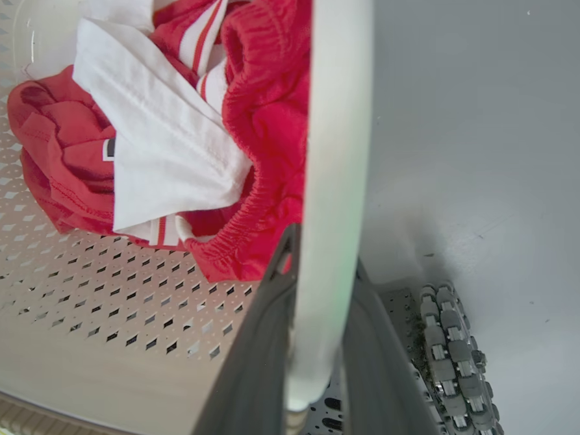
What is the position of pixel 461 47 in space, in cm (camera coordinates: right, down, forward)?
(19.9, -19.9, 35.7)

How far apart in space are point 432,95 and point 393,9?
110 millimetres

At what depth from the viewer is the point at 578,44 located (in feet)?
1.05

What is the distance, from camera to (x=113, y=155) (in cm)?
18.4

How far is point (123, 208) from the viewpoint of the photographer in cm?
17.1

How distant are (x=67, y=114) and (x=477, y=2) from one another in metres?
0.41

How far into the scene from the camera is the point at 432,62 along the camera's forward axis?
37.0cm

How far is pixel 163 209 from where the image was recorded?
0.563 ft

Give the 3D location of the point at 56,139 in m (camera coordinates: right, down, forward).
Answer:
(-0.143, -0.048, 0.201)

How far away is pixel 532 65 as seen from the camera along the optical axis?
33.9 centimetres

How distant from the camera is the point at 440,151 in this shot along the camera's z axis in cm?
39.3

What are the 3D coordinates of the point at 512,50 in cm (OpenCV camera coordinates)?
(25.1, -19.0, 34.1)

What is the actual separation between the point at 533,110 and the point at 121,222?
0.42 meters

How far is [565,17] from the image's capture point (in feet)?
1.04

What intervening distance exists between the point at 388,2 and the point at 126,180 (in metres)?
0.36

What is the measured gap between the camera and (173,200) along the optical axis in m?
0.17

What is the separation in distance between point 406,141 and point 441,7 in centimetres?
15.5
